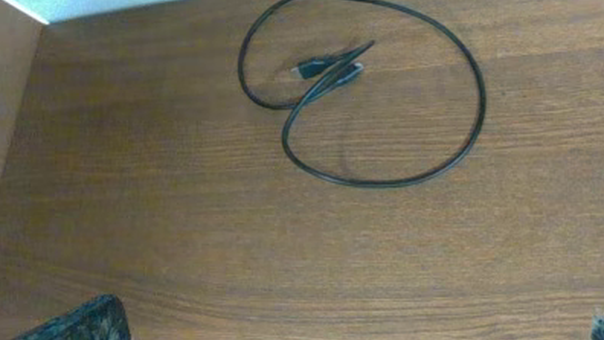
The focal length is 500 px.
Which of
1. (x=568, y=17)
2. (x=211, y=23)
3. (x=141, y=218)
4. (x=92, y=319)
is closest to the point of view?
(x=92, y=319)

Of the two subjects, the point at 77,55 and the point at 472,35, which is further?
the point at 77,55

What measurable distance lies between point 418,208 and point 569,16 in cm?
25.0

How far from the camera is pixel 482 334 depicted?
1.388ft

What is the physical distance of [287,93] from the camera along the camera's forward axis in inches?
23.02

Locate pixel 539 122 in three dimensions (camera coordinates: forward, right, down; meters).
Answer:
(0.450, 0.229, -0.046)

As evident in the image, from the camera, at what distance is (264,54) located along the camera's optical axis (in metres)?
0.617

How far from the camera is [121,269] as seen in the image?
0.614 m

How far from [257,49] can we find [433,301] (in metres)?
0.367

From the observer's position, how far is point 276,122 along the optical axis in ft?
1.902

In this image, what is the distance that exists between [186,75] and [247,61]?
8.9 centimetres

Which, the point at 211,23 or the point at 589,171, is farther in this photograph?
the point at 211,23

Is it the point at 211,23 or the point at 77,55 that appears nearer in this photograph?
the point at 211,23

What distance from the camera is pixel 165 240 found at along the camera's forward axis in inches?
23.57

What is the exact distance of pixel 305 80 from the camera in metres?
0.580

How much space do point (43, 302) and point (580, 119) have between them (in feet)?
2.106

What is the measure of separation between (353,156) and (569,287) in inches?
9.62

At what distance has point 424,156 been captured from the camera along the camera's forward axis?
492 millimetres

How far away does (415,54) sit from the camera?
0.528 m

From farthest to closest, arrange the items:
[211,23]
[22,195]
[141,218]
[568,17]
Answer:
[22,195], [211,23], [141,218], [568,17]

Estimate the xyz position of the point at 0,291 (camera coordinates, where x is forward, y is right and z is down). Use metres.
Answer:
(0.683, -0.373, 0.152)

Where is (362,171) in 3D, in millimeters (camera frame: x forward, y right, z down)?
(517, 64, 1)

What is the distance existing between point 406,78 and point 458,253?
0.195 m
